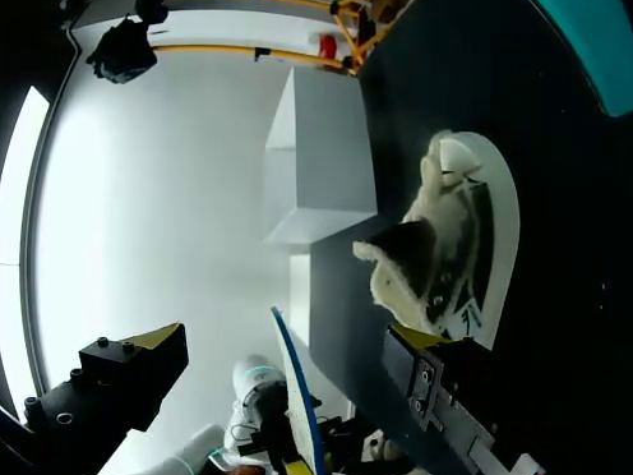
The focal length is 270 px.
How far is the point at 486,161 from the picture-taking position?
0.19 metres

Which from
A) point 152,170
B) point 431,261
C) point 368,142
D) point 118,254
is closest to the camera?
point 431,261

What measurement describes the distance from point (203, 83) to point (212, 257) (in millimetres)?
1236

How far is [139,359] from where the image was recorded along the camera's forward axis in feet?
0.22

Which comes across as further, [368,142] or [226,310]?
[226,310]

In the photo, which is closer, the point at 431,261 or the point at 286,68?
the point at 431,261

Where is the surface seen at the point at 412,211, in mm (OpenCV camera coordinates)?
(85, -23, 227)

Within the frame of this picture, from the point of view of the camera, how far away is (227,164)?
158.8 centimetres

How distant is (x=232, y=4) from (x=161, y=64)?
0.72 metres

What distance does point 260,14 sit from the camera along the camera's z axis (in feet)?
4.82

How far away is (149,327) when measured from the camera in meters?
1.34

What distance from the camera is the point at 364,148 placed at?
17.95 inches

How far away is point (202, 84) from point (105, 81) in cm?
84.9

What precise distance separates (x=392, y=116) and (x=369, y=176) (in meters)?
0.11

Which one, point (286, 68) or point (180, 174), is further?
point (286, 68)

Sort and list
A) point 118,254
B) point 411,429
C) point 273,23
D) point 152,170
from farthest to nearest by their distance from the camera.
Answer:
point 273,23 → point 152,170 → point 118,254 → point 411,429

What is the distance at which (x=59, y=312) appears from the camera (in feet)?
3.69

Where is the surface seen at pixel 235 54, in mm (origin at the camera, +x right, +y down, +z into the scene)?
(-585, -1421, 1664)

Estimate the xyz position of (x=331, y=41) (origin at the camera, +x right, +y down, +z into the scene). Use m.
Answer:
(0.169, -1.591, 1.779)

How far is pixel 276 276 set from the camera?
1.64 metres

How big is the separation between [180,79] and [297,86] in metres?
1.67

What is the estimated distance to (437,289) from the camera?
188 mm

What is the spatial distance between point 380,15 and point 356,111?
1.65 m
